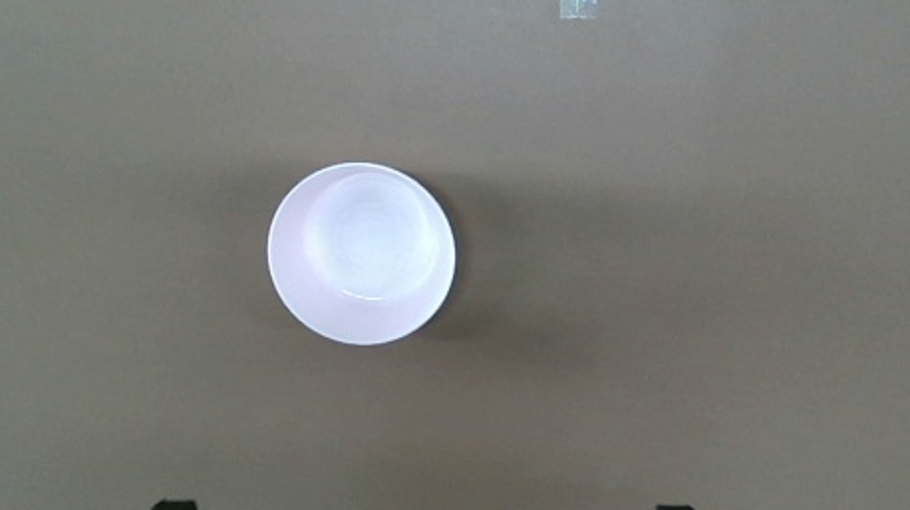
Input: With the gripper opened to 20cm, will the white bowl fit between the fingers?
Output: Yes.
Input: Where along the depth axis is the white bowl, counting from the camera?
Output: 53.4cm.
